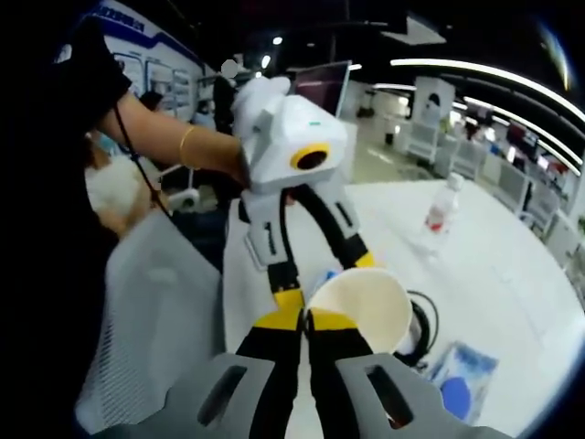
Query: what is distance of the spot at column 423, row 272 to the camera
Result: Around 309 mm.
Query: Estimate the real-world distance between the spot at column 427, row 155 and the spot at column 423, row 272.
Result: approx 2784 mm
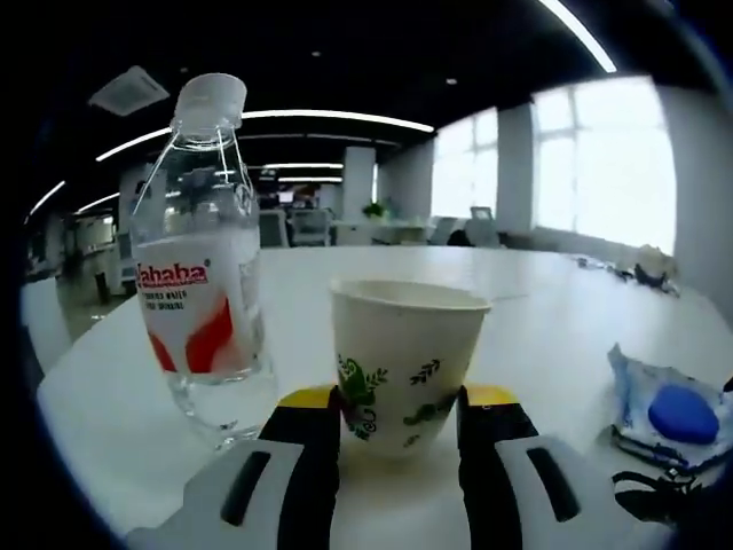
Query: what is distance of the spot at column 407, row 195 to the camera
Result: Around 5434 mm.
Query: Estimate the real-world distance between the spot at column 454, row 452 and the spot at column 544, row 238.
Result: approx 2813 mm
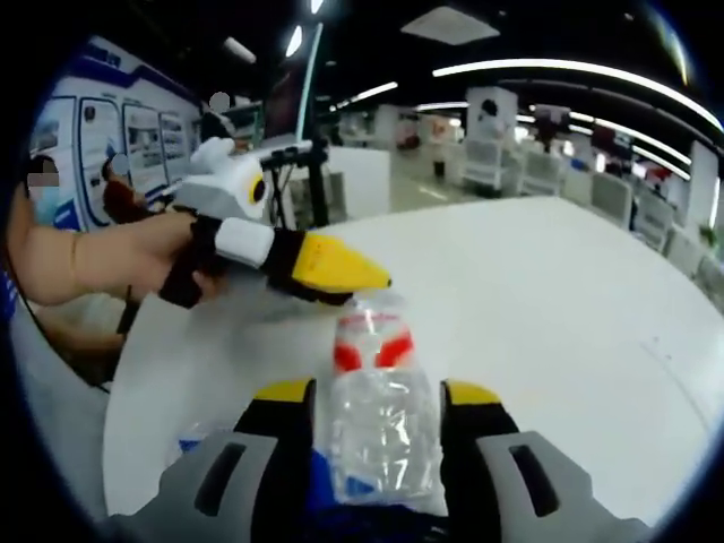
Query: what is distance of the spot at column 339, row 380 to the camera
Result: Around 110 mm.
Query: Estimate the real-world distance between the spot at column 339, row 380 and the spot at column 462, row 278.
Result: approx 201 mm
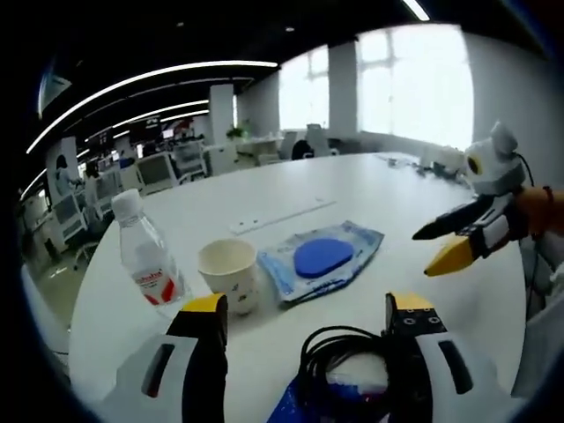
Query: what is distance of the spot at column 302, row 235 to the camera
Result: Around 343 mm.
Query: Estimate the real-world distance between the spot at column 366, row 83 and the spot at column 302, row 235.
Result: approx 2919 mm
